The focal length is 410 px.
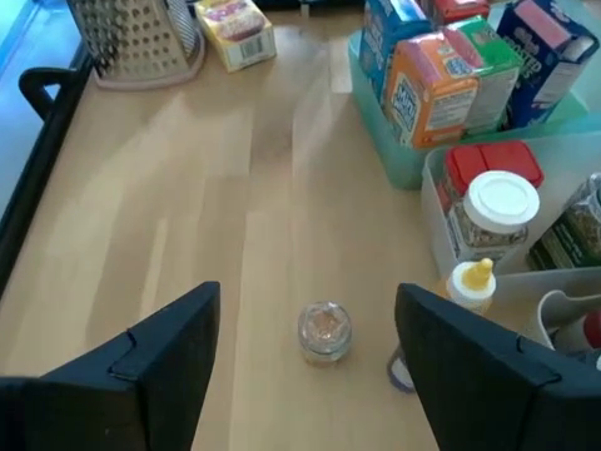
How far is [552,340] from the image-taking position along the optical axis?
0.32 m

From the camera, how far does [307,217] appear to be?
0.41 metres

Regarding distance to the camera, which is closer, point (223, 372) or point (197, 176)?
point (223, 372)

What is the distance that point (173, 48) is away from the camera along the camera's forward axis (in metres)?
0.50

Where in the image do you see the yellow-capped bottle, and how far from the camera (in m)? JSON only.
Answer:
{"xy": [471, 282], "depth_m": 0.261}

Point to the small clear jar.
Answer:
(324, 332)

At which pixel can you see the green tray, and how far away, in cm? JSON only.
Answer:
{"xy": [391, 138], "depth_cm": 40.3}

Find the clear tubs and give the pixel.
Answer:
(466, 238)

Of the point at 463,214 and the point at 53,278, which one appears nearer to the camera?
the point at 463,214

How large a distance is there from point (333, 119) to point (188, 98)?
0.626ft

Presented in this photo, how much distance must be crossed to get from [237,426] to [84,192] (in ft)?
1.00

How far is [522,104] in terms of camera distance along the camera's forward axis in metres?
0.38

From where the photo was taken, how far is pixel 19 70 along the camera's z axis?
2.02 m

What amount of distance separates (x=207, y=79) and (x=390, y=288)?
1.193 ft

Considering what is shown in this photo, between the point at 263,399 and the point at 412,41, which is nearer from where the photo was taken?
the point at 263,399

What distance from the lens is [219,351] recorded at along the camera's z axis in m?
0.34

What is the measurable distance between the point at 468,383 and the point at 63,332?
37.9 centimetres

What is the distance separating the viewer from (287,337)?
1.138 feet

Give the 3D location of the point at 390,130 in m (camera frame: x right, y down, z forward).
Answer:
(0.087, -0.092, 0.405)

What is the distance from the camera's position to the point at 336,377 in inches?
12.92

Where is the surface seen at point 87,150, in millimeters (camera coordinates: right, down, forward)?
(-260, -91, 474)

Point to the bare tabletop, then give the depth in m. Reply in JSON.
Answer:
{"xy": [178, 226], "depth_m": 0.411}
